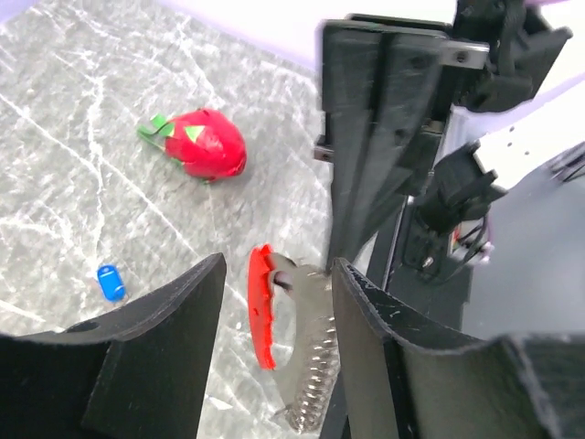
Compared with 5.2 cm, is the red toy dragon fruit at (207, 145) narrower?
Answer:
No
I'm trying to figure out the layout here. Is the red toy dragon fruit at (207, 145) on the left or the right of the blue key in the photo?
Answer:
Right
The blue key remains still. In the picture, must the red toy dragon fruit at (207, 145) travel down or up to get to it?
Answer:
Down
